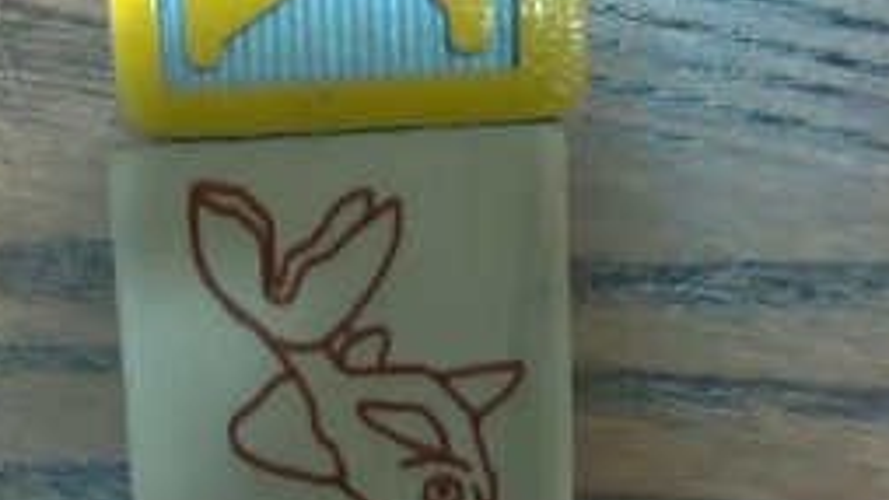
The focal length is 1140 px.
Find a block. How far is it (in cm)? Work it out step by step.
Position in the image: (337, 260)
Endpoints: (126, 371), (567, 351)
Apparent span = √((567 − 126)² + (371 − 351)²) = 441 px
Actual span ≈ 2.9 cm
Depth = focal length × actual span / apparent span = 1140 × 2.9 / 441 = 7.5 cm
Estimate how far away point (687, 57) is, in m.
0.099
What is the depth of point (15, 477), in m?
0.111
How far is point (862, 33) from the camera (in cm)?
9.7
